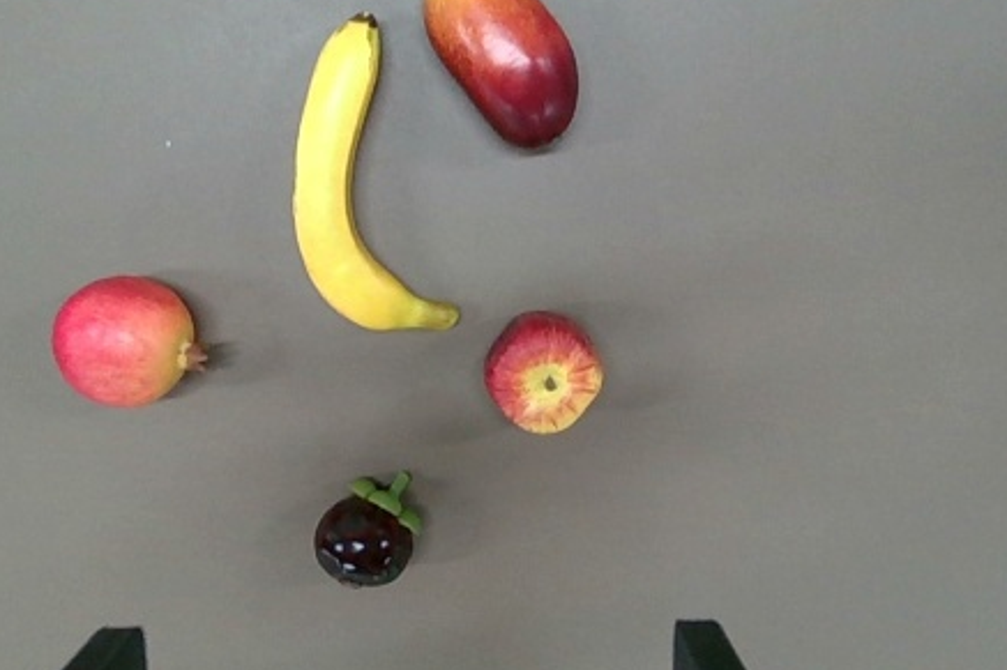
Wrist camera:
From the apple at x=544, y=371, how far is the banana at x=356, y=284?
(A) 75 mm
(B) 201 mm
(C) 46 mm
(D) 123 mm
(D) 123 mm
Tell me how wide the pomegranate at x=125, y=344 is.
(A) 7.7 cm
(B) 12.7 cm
(A) 7.7 cm
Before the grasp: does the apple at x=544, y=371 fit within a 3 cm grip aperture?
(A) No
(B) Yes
(A) No
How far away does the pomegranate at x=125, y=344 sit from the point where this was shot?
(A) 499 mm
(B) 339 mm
(A) 499 mm
